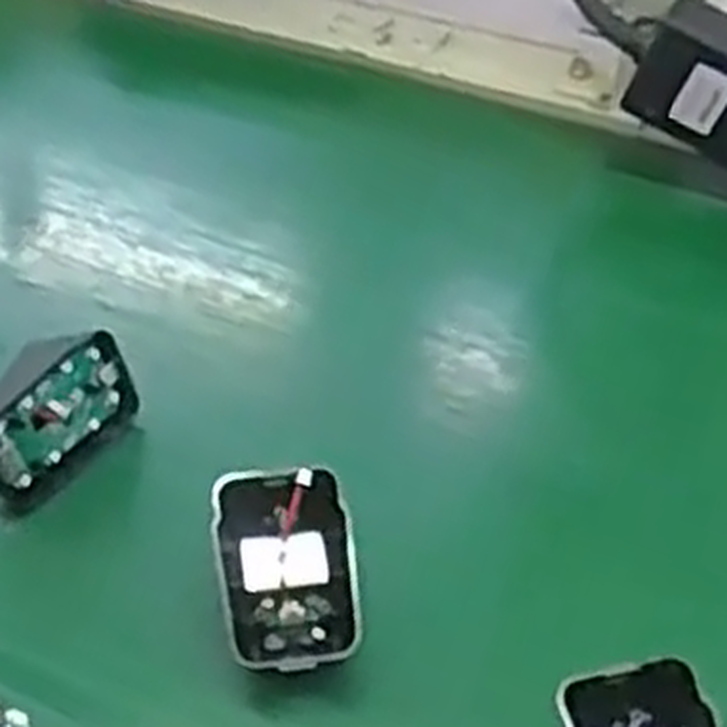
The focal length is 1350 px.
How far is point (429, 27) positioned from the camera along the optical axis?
0.754 meters

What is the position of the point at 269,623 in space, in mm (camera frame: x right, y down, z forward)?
(-32, 88, 448)

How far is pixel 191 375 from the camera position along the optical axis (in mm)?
564

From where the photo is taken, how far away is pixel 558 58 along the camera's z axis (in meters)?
0.717

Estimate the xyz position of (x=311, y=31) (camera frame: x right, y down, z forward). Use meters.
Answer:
(-0.029, -0.179, 0.749)

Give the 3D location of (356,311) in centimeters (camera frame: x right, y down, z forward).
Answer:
(-0.3, -2.3, 60.2)

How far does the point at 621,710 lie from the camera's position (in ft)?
1.314

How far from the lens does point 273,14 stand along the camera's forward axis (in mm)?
768

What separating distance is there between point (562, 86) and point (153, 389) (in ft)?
0.917

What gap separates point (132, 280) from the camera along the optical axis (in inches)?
23.99

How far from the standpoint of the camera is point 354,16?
2.495 feet

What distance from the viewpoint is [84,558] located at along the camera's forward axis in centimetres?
52.3

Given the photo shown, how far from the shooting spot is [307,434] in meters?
0.567
